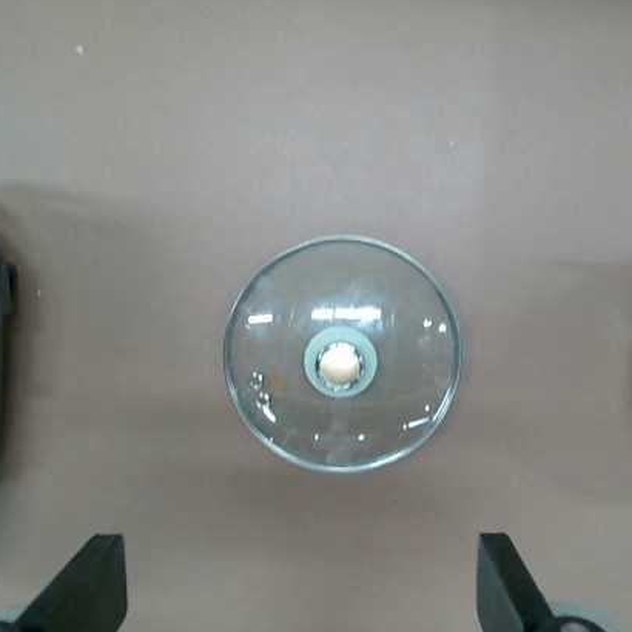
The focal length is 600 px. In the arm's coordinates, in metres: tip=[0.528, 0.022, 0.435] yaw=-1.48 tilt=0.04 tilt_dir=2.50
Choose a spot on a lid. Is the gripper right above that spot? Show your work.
Lid: pixel (341, 358)
Spot straight below the gripper: (343, 333)
Gap right in the image ≈ -0.001 m
Gap up in the image ≈ -0.020 m
Image right, in the arm's axes = (cos(yaw), sin(yaw)) = (cos(-1.48), sin(-1.48)) = (0.091, -0.996)
Image up, in the arm's axes = (-sin(yaw), cos(yaw)) = (0.996, 0.091)
Move = gap right · image right + gap up · image up = -0.001 · (0.091, -0.996) + (-0.020) · (0.996, 0.091) = (-0.020, -0.001) m
Target = tip + move = (0.528, 0.022) + (-0.020, -0.001) = (0.508, 0.021) m
Length of the move = √((-0.020)² + (-0.001)²) = 0.02002 m
Lined up (within 0.02 m)? 0.02002 ≥ 0.02, so no
